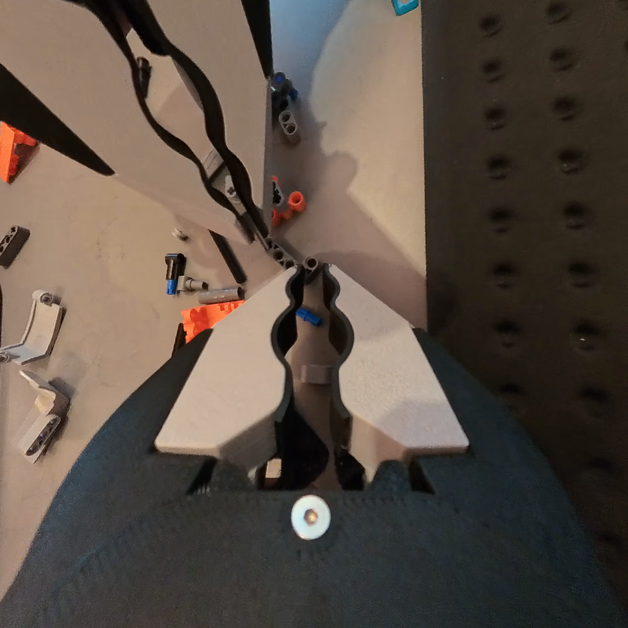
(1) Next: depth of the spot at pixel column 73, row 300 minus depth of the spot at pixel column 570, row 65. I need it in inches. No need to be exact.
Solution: The spot at pixel column 73, row 300 sits 3 in further back.
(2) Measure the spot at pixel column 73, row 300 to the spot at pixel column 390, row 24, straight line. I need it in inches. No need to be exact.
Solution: Around 10 in, point to point.
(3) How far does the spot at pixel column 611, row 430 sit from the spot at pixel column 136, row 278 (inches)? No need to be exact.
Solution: It comes to 9 in.
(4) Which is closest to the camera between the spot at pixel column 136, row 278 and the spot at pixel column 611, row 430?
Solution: The spot at pixel column 611, row 430.
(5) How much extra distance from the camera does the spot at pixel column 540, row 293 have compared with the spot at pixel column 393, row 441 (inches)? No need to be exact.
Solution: Roughly 2 in.
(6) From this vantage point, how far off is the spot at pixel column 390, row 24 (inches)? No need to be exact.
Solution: Looks like 6 in.
